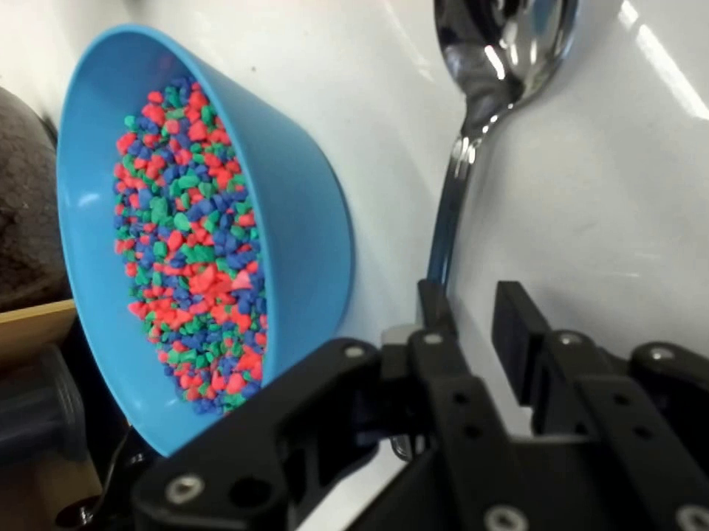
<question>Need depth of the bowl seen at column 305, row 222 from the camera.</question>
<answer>I'd estimate 186 millimeters.</answer>
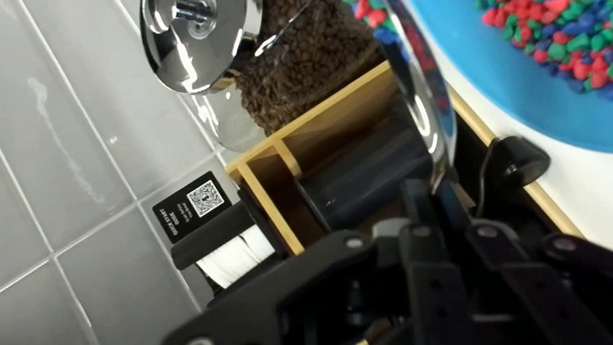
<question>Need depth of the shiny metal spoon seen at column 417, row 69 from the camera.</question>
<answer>I'd estimate 141 millimeters.</answer>
